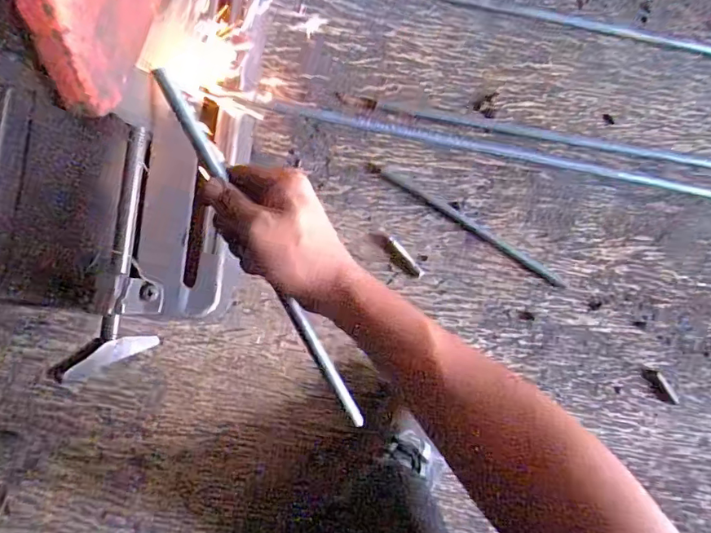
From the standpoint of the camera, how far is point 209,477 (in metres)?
0.563

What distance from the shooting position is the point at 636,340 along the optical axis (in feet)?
2.095

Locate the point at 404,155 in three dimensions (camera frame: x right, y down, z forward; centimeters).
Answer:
(6.0, -13.8, 61.4)

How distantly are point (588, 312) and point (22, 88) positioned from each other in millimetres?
683

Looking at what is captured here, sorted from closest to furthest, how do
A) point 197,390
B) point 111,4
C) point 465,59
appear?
point 111,4 → point 197,390 → point 465,59

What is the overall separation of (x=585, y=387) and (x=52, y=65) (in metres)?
0.640

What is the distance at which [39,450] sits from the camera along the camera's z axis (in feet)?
1.749

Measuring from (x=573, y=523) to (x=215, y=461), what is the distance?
1.358 feet

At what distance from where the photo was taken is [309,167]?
1.954ft

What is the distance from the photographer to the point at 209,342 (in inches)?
22.33

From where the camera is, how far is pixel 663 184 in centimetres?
64.9

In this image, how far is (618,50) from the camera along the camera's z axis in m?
0.663

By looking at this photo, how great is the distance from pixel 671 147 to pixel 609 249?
0.173 metres

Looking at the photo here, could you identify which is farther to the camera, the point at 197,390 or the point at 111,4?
the point at 197,390

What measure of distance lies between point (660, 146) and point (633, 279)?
187mm

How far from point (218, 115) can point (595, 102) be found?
0.487 m

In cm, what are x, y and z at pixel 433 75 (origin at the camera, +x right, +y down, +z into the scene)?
(9.9, -24.2, 62.7)

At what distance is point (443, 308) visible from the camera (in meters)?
0.611

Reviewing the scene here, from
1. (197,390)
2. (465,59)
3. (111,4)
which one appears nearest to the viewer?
(111,4)

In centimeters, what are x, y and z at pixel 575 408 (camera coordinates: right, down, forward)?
(27.8, 18.0, 62.6)

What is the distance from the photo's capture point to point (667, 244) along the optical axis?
654 millimetres
